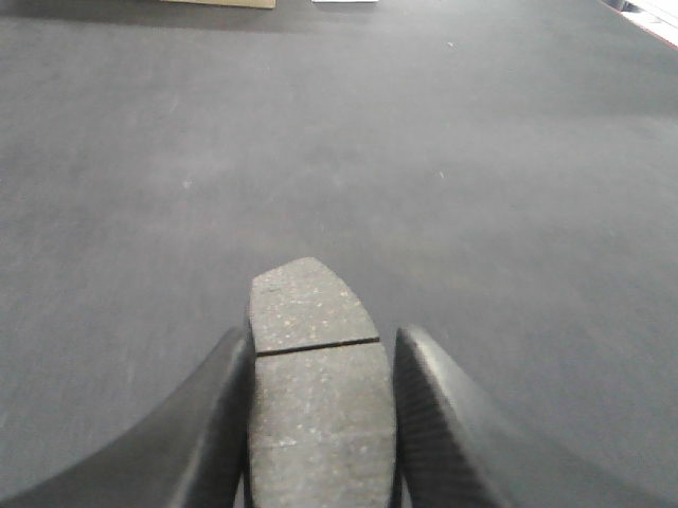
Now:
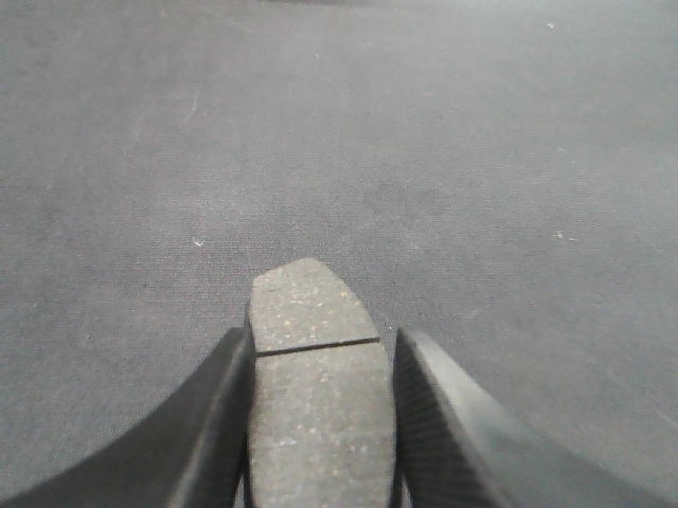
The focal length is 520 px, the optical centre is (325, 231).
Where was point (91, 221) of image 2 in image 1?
[108, 175]
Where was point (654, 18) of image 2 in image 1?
[532, 36]
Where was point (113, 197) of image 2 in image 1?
[122, 160]
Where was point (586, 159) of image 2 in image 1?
[466, 130]
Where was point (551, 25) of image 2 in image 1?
[450, 44]
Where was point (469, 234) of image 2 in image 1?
[379, 177]
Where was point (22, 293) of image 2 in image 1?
[66, 217]
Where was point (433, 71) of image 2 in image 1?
[357, 76]
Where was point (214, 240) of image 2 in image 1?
[197, 184]
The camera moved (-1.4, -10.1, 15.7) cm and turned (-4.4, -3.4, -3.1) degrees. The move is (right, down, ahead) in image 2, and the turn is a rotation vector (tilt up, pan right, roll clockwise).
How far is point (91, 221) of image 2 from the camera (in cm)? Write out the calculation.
In image 1: (108, 175)
Lens distortion: small
Corrected for the turn = (108, 175) rotated by (4.4, 3.4, 3.1) degrees = (145, 125)
Disparity in y = 125 − 221 = -96 px
Pixels from centre = 125 − 231 = -106 px
Depth = (focal length × move down − pixels from centre × move ahead) ÷ disparity = (520 × (-10.1) − (-106) × 15.7) ÷ (-96) = (-5252 − (-1664.2)) ÷ (-96) = -3587.8 ÷ (-96) = 37.4 cm
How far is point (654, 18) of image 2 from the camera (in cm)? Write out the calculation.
In image 1: (532, 36)
Lens distortion: small
Corrected for the turn = (532, 36) rotated by (4.4, 3.4, 3.1) degrees = (588, -4)
Disparity in x = 588 − 654 = -66 px
Pixels from centre = 588 − 325 = 263 px
Depth = (focal length × move right − pixels from centre × move ahead) ÷ disparity = (520 × (-1.4) − 263 × 15.7) ÷ (-66) = (-728 − 4129.1) ÷ (-66) = -4857.1 ÷ (-66) = 73.6 cm
